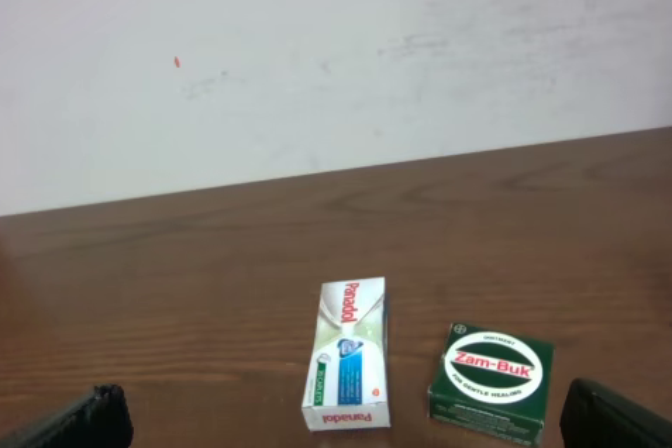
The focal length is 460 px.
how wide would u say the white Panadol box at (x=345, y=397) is Around 4.7 cm
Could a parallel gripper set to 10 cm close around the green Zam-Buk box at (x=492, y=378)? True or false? True
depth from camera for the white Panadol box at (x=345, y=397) Around 26.8 cm
